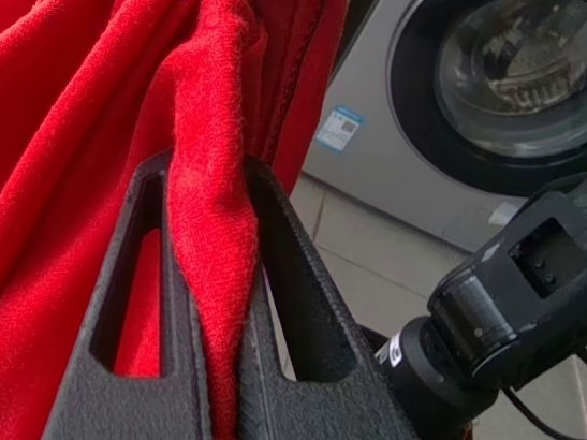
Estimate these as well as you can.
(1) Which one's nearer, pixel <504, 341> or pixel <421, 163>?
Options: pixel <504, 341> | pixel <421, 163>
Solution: pixel <504, 341>
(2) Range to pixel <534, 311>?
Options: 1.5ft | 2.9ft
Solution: 1.5ft
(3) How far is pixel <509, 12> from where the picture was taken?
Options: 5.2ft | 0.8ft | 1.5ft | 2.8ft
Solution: 5.2ft
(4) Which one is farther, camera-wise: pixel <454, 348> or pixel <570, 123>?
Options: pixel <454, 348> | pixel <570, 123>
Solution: pixel <570, 123>
